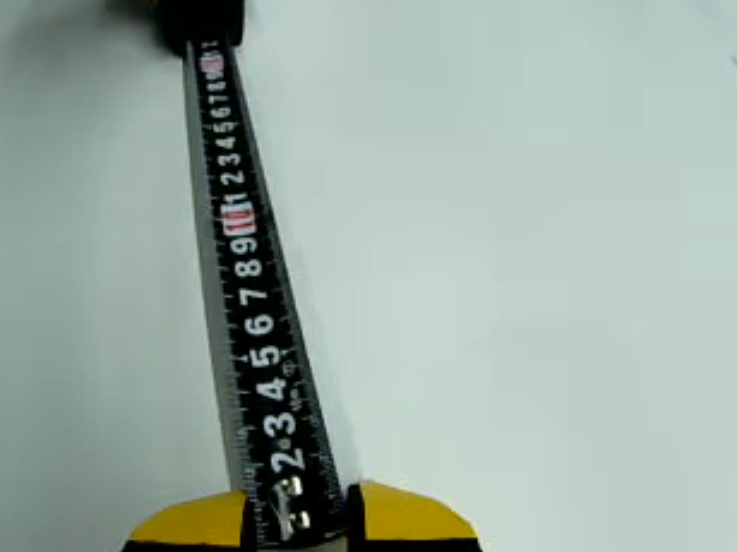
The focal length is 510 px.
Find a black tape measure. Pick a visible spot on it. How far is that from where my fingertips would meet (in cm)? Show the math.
Where the fingertips would meet: pixel (318, 473), depth ~ 12.5 cm
Black tape measure: pixel (274, 421), depth ~ 13.0 cm
Ahead = object depth - fingertip depth = 13.0 - 12.5 = 0.5 cm
Right of the fingertips ~ -1.2 cm
Down from the fingertips ~ -1.4 cm
Straight-line distance = sqrt(ahead**2 + right**2 + down**2) = sqrt(0.5**2 + (-1.2)**2 + (-1.4)**2) = 1.9 cm
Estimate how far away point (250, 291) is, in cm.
15.7
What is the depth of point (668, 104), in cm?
22.1
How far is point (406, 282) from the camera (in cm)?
16.5
